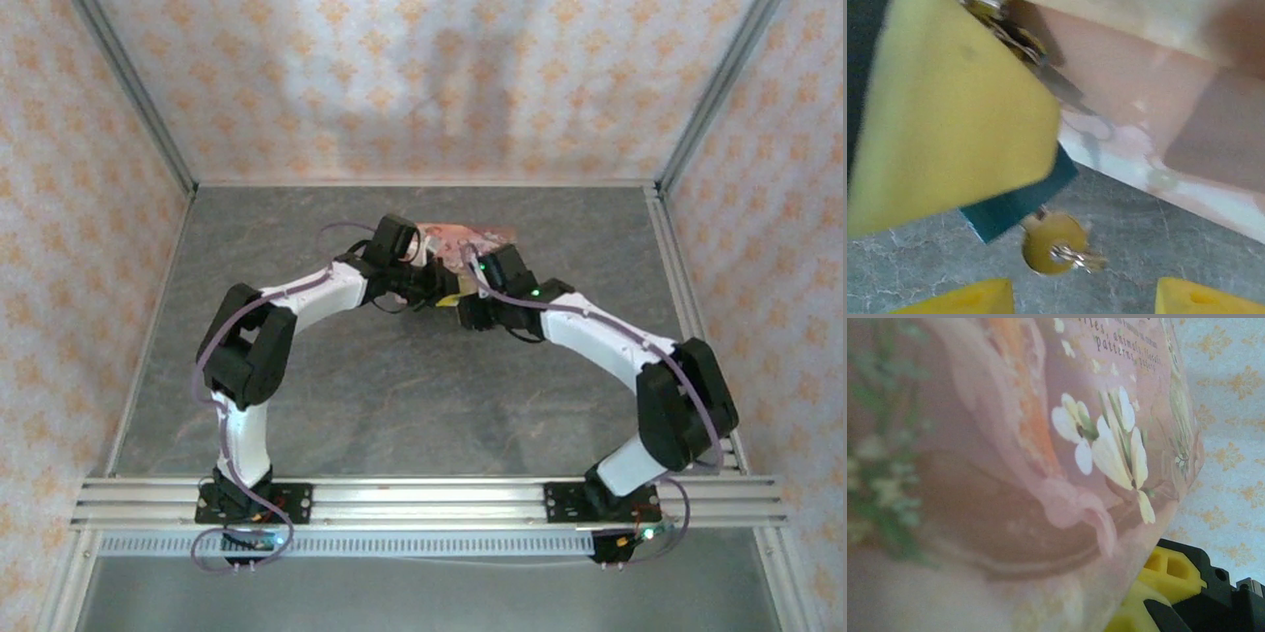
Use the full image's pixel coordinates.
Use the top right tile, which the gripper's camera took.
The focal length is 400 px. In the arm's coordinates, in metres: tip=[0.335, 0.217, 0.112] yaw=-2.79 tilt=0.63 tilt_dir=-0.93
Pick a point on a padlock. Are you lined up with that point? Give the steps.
Padlock: at (1020, 202)
Spot straight below the gripper: (1126, 252)
Offset right in the image ≈ -0.011 m
Offset up in the image ≈ 0.021 m
Image right, in the arm's axes = (cos(yaw), sin(yaw)) = (cos(-2.79), sin(-2.79)) = (-0.939, -0.344)
Image up, in the arm's axes = (-sin(yaw), cos(yaw)) = (0.344, -0.939)
Move = offset right × image right + offset up × image up = -0.011 × (-0.939, -0.344) + 0.021 × (0.344, -0.939) = (0.018, -0.016) m
New position = tip + move = (0.335, 0.217) + (0.018, -0.016) = (0.353, 0.201) m
Distance to move = √(0.018² + (-0.016)²) = 0.024 m
Lined up (within 0.02 m)? 0.024 ≥ 0.02, so no
